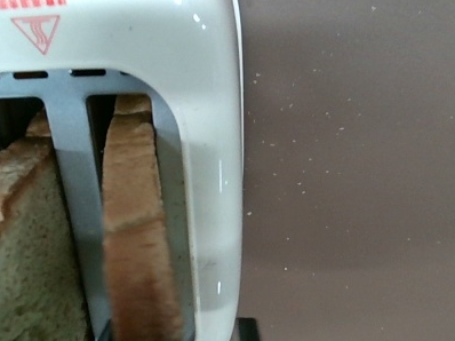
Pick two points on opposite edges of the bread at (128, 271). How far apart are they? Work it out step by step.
Real size ≈ 1.7 cm
Edge pixels: (106, 275), (170, 266)
Size in the image = √((170 − 106)² + (275 − 266)²) = 65 px
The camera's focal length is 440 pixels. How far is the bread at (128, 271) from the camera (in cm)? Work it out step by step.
Distance from the camera = focal length × real size / size in the image = 440 × 1.7 / 65 = 11.5 cm
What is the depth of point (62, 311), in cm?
18.5
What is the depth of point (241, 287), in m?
0.396
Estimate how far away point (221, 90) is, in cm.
16.2
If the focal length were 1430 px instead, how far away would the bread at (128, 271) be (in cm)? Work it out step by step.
Distance from the camera = focal length × real size / size in the image = 1430 × 1.7 / 65 = 37.4 cm
